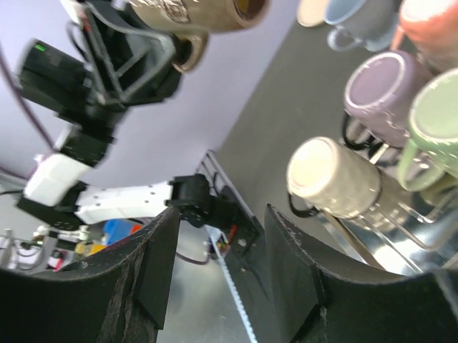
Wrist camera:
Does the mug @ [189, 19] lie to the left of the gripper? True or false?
True
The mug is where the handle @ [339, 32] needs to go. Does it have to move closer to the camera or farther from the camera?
closer
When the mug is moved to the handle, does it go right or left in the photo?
right
